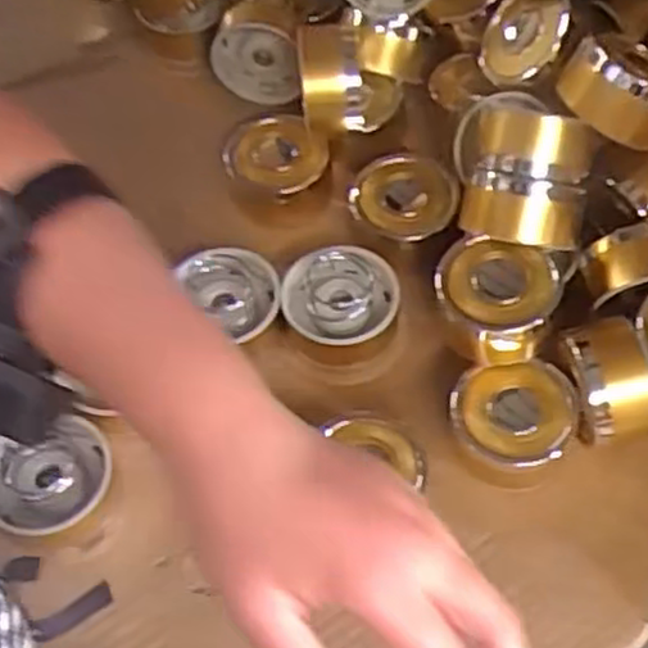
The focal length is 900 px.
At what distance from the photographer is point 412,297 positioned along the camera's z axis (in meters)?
0.555

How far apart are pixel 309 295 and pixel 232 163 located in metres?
0.113

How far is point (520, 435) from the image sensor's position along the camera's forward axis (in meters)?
0.464

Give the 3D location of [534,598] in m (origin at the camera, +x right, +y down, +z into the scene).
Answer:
(0.107, 0.140, 0.451)

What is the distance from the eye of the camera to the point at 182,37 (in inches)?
26.89

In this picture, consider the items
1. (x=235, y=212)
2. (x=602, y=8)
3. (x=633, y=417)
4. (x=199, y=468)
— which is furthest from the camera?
(x=235, y=212)

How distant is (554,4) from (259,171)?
0.208m

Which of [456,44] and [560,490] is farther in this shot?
[456,44]

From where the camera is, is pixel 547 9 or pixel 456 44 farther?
pixel 456 44

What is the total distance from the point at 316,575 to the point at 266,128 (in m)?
0.366

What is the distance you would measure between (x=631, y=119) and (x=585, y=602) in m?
0.262

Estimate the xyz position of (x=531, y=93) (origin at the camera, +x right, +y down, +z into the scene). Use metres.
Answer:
(0.127, -0.140, 0.549)

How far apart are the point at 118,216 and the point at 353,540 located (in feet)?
0.553

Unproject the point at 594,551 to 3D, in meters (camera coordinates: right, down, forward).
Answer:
(0.143, 0.120, 0.466)

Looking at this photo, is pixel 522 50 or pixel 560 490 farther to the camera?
pixel 522 50

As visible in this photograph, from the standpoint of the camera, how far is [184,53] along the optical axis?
2.258 ft

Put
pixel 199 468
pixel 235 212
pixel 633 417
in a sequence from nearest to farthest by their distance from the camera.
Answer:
pixel 199 468 < pixel 633 417 < pixel 235 212

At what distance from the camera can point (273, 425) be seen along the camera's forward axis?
0.332 metres

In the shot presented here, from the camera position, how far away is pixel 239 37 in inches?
25.39

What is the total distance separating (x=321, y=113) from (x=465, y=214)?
0.120 metres

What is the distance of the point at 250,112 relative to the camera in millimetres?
648

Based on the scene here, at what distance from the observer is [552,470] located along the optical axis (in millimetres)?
490

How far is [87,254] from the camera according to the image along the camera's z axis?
0.364m
